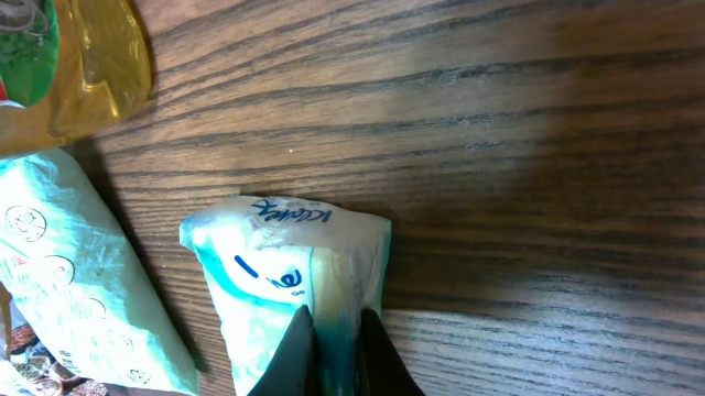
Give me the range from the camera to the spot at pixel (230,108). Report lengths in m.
Approximately 0.099 metres.

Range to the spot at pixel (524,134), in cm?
Somewhere near 7.0 centimetres.

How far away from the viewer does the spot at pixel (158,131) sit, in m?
Close to 0.116 metres.

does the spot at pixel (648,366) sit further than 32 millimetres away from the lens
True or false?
true

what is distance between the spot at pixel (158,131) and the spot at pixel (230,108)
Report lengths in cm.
It's about 3.4 centimetres.

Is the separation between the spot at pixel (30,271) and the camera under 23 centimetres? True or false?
true

